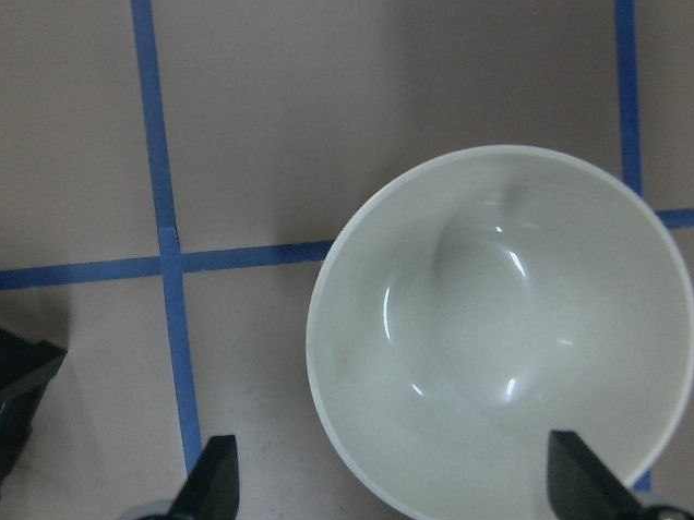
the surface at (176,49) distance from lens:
0.244 metres
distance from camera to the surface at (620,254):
0.215 metres
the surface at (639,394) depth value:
0.212 metres
